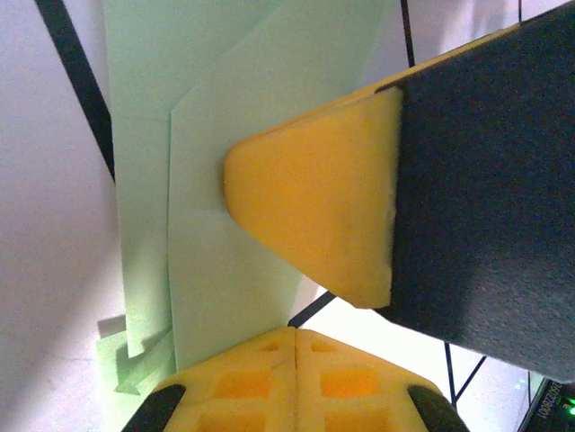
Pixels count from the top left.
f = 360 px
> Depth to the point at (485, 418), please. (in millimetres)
approximately 204 mm
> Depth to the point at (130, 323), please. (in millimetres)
approximately 69 mm
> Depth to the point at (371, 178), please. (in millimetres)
approximately 49 mm
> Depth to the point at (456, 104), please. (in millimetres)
approximately 44 mm
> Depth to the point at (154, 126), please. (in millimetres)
approximately 68 mm
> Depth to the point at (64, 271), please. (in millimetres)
approximately 61 mm
